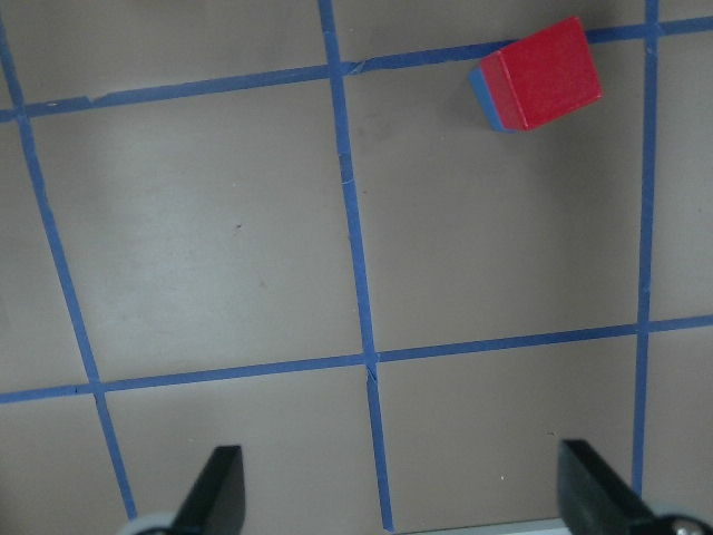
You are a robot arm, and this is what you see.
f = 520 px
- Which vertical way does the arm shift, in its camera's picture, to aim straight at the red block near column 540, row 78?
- Up
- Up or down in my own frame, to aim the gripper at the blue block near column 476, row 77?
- Up
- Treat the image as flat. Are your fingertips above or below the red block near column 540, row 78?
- Below
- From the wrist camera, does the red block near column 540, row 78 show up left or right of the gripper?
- Right
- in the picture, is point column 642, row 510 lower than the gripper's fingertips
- Yes
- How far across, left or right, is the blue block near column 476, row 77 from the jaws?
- Right: 7.0 cm
